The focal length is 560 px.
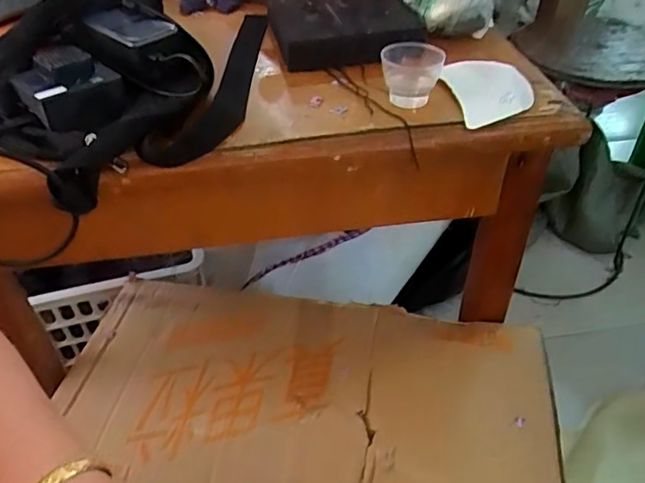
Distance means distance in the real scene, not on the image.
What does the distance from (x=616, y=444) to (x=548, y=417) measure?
0.428 meters

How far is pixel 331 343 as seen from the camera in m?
0.649

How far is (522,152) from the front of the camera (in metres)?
0.516

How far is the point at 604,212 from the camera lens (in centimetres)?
115.7

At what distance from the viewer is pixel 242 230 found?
20.69 inches

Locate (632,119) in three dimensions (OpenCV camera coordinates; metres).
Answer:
(0.895, -0.353, 1.610)

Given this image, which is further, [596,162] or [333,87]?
[596,162]

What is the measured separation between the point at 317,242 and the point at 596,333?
54.2 cm

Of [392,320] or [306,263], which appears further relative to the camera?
[306,263]

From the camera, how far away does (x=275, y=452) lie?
1.845 ft

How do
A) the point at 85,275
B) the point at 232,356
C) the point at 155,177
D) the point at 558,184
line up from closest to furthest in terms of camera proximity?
1. the point at 155,177
2. the point at 232,356
3. the point at 85,275
4. the point at 558,184

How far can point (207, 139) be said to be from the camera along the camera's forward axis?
473 mm

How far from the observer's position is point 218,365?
63.2cm

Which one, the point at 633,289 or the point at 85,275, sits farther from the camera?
the point at 633,289

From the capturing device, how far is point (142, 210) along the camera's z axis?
0.491m

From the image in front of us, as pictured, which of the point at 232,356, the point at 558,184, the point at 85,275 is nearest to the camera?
the point at 232,356

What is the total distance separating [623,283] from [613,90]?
1.394ft

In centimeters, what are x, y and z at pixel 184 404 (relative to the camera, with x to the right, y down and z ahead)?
(-14.9, 17.7, 60.3)

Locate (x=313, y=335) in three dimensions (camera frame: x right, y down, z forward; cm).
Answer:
(-1.1, 11.2, 65.8)

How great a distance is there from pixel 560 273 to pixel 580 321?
0.126 metres

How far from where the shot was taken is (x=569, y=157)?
3.798ft

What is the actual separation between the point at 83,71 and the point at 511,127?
1.255 ft

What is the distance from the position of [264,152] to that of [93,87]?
0.173 metres
